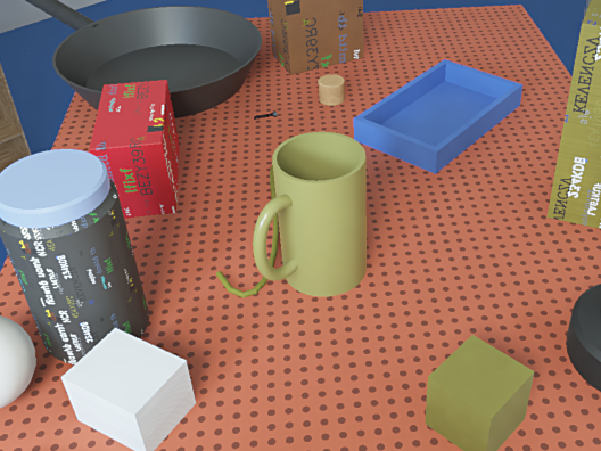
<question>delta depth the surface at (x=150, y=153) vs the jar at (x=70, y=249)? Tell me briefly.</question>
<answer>The gap is 16.8 cm.</answer>
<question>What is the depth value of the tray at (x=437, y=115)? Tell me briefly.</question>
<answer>It's about 81.5 cm away.</answer>
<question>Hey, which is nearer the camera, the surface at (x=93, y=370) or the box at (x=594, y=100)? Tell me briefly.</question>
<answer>That would be the surface at (x=93, y=370).</answer>
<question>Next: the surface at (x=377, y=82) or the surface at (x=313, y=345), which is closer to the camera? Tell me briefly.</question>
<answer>The surface at (x=313, y=345) is in front.</answer>
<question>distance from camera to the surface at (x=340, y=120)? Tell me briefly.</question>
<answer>The depth is 82.4 cm.</answer>
